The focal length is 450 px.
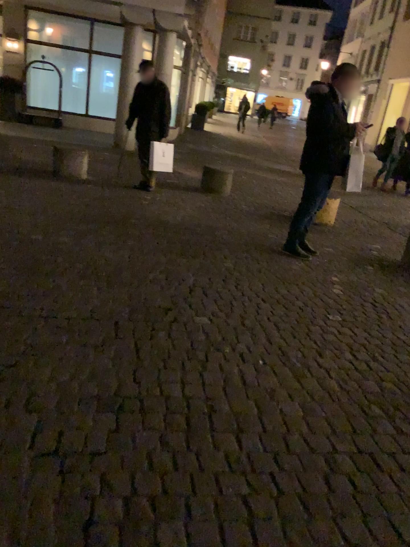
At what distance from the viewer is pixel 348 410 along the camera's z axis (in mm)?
2123

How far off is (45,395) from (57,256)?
5.90 feet

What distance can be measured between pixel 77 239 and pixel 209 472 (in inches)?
110

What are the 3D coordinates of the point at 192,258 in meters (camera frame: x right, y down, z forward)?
(-0.10, -0.08, 3.92)

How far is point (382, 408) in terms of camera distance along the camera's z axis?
2.18 metres

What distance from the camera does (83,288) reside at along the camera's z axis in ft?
9.83

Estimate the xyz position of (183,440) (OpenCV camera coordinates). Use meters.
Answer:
(-0.08, 0.67, 1.76)

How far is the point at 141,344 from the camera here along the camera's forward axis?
2.41 metres

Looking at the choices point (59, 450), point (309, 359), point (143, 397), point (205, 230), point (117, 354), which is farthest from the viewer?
point (205, 230)

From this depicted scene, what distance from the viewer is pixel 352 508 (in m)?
1.57

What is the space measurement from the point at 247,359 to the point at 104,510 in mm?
1198

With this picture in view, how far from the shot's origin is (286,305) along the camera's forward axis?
10.7ft

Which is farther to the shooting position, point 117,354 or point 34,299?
point 34,299

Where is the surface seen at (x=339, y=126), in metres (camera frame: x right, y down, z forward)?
(1.21, -1.27, 4.03)

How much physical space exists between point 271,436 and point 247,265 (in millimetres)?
2234

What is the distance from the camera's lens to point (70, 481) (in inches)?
58.7

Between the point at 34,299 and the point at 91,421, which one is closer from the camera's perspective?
the point at 91,421

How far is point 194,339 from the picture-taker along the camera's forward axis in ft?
8.36

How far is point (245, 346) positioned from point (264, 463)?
3.00 feet

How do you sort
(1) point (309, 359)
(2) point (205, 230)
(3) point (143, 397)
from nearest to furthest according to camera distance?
(3) point (143, 397) < (1) point (309, 359) < (2) point (205, 230)

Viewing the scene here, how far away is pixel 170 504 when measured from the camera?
4.81 feet

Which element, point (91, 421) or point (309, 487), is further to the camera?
point (91, 421)

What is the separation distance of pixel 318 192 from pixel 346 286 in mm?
959
